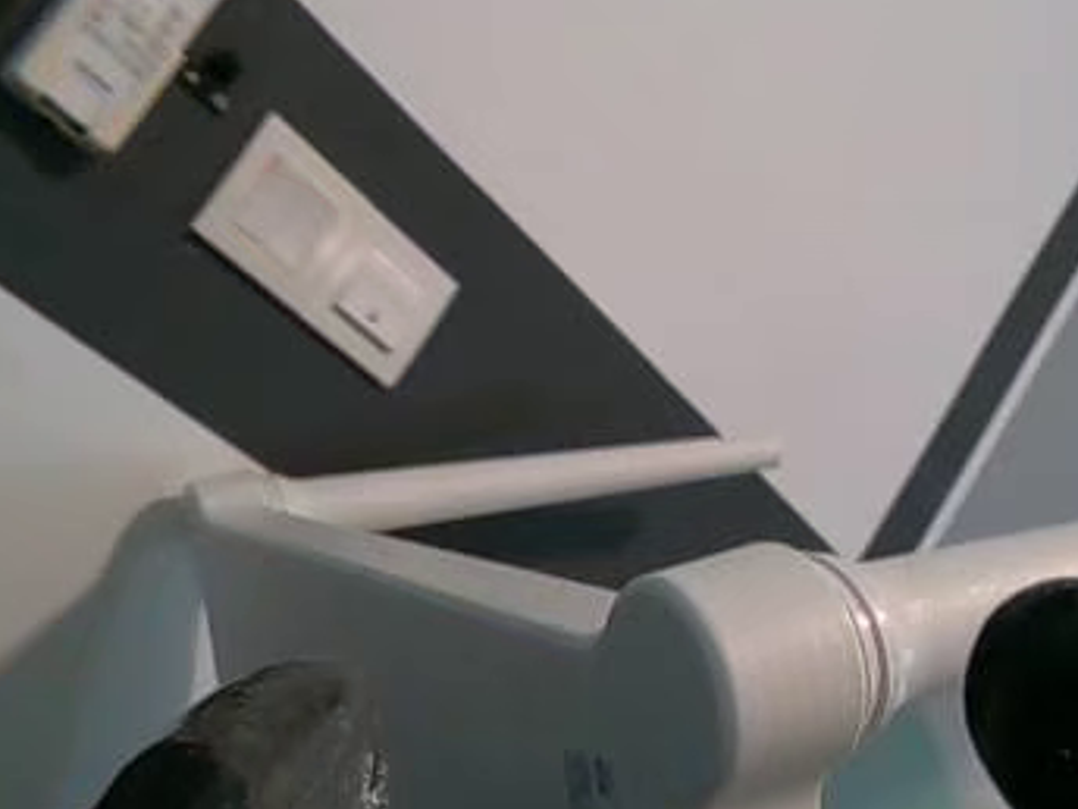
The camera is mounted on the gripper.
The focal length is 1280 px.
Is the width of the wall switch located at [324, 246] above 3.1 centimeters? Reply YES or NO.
YES

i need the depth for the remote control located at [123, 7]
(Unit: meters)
Roughly 0.570 meters.

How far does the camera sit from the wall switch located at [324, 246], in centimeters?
The depth is 68.0 centimeters.

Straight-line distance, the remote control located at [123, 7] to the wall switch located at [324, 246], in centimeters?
About 15.4 centimeters, straight-line.

